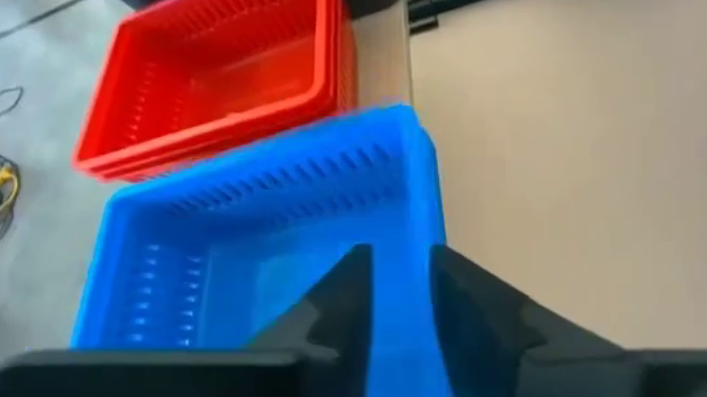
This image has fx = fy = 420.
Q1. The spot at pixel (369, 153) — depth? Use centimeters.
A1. 16.3 centimeters.

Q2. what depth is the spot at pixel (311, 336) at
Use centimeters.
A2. 6.1 centimeters.

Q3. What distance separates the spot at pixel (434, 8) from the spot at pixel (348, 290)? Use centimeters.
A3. 42.7 centimeters.

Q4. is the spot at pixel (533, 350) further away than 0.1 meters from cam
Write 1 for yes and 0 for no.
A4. 0

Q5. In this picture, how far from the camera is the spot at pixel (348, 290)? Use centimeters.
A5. 7.7 centimeters.

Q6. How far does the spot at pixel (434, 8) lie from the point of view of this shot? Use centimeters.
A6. 43.5 centimeters.

